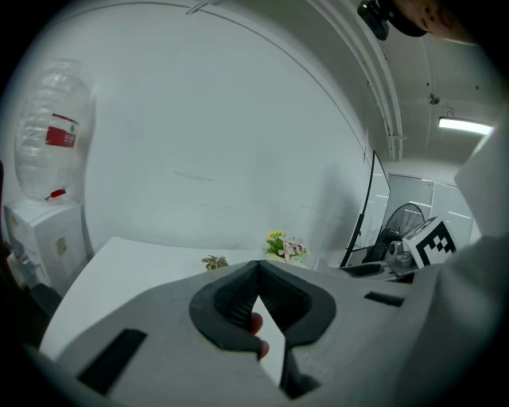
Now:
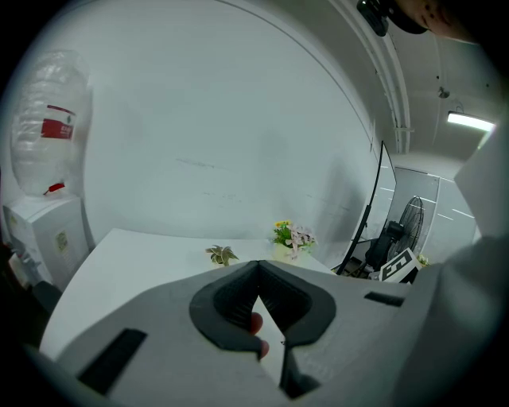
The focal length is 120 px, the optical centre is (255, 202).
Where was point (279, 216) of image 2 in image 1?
[273, 227]
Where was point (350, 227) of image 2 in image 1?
[344, 236]
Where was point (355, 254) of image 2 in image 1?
[351, 262]
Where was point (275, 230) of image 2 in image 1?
[268, 241]
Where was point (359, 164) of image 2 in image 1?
[353, 174]
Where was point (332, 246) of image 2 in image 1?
[326, 254]
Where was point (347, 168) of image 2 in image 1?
[341, 178]
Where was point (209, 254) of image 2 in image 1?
[204, 264]
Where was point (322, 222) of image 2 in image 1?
[316, 232]
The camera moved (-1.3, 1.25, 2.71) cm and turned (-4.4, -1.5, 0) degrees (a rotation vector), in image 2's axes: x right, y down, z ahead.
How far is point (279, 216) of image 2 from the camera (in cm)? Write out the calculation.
Same point in image 1: (273, 227)
Lens distortion: small
Without the rotation = (273, 227) rotated by (4.4, 1.5, 0) degrees = (276, 218)
Disparity in x = 276 - 279 = -3 px, too small to triangulate
Depth ~ 73.4 cm
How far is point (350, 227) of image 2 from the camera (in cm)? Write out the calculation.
Same point in image 1: (344, 236)
Lens distortion: too large to triangulate
Depth ~ 150.7 cm
